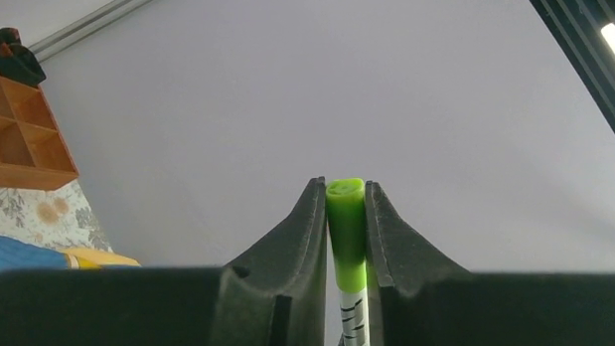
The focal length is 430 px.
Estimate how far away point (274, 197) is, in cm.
84.8
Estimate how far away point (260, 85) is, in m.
0.87
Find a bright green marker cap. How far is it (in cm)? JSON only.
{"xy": [346, 190], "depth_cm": 13.4}
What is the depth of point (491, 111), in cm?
85.5
